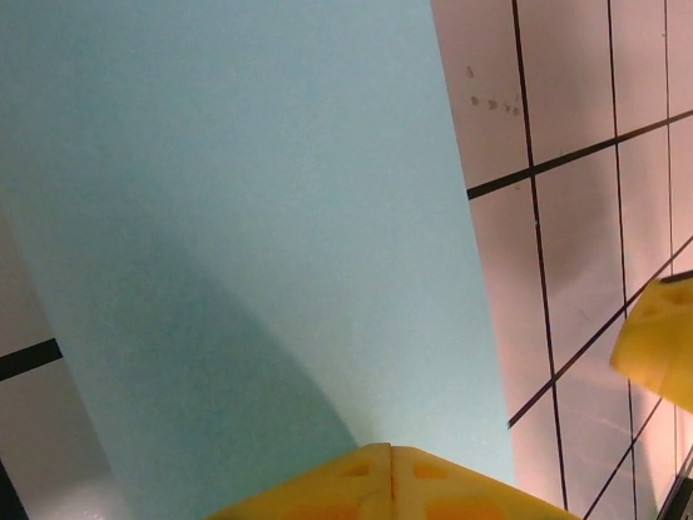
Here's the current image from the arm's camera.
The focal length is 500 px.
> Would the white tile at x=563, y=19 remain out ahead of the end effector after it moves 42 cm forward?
Nope
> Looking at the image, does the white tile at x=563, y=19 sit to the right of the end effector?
Yep
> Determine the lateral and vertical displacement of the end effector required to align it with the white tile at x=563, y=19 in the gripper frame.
Right: 8.1 cm and up: 8.4 cm
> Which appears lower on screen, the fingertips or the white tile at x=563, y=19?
The fingertips
